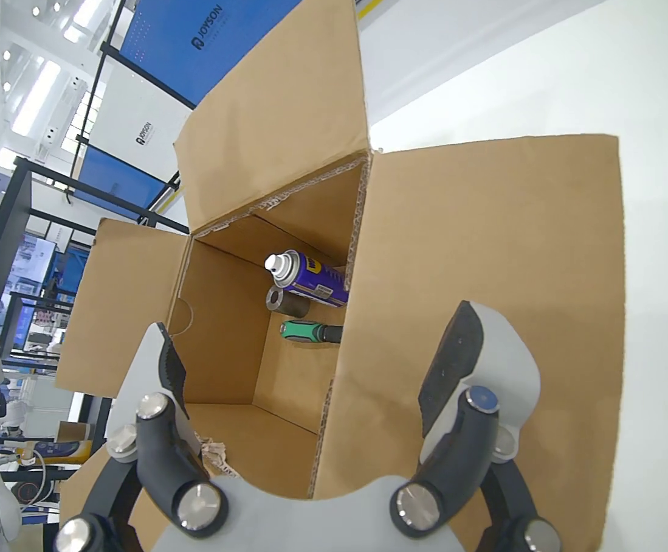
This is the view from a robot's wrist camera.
Let me know the depth of the blue spray can at (307, 277). Use centimetres. Reply in plain English.
Answer:
I'd say 31.5 cm.
Which of the metal socket at (287, 305) and pixel (502, 336) is at the front, depth-wise? Reply in plain English.
Answer:
Pixel (502, 336) sits closer.
Could you estimate how far the green-handled ratchet wrench at (301, 332) is from the camera? Use centimetres. Reply in plain English.
Answer:
37.9 cm or so.
Estimate how far from the lens pixel (387, 9) is. Use centimetres. Reply in plain English.
Answer:
170.3 cm or so.
Need depth of pixel (413, 8) from the camera. Use centimetres. Reply in plain English.
Answer:
The depth is 154.0 cm.
Camera-wise, pixel (512, 358) or pixel (157, 113), which is closer? Reply in plain English.
Answer:
Pixel (512, 358) is the nearer one.
